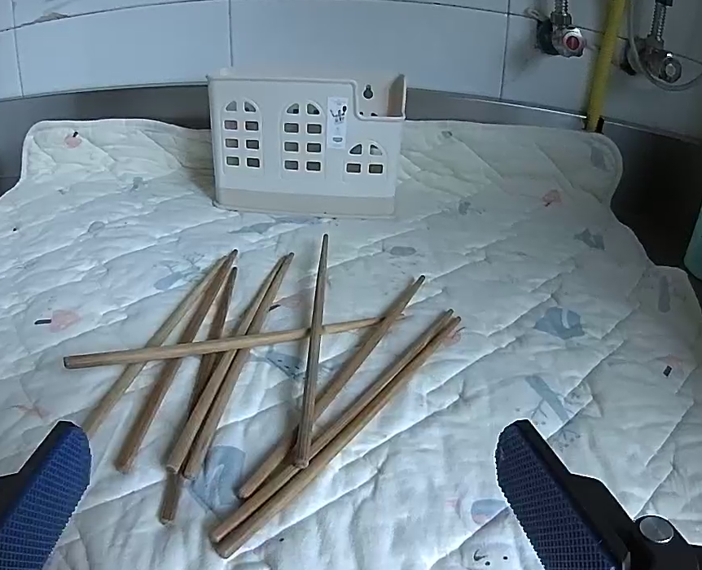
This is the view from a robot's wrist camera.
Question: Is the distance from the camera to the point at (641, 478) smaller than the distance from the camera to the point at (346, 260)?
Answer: Yes

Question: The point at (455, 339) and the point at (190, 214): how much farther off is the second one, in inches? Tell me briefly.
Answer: My estimate is 5.7 inches.

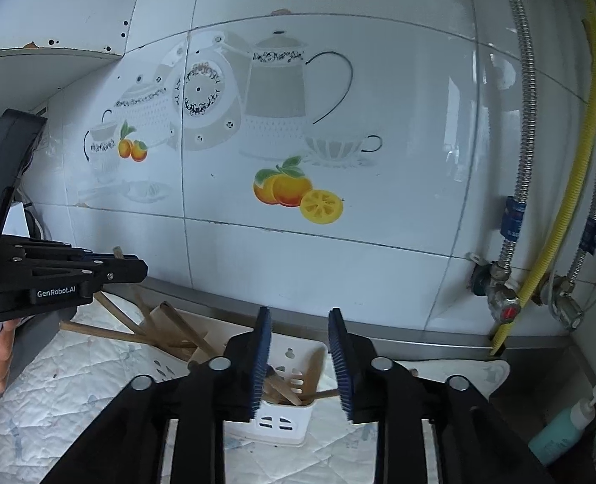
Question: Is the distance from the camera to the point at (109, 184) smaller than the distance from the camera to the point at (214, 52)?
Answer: No

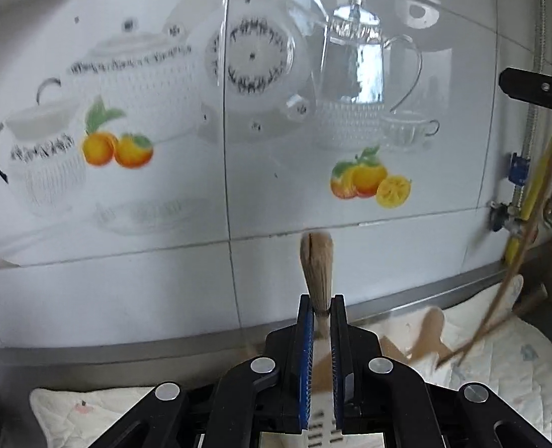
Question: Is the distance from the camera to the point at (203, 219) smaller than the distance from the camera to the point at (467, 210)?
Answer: Yes

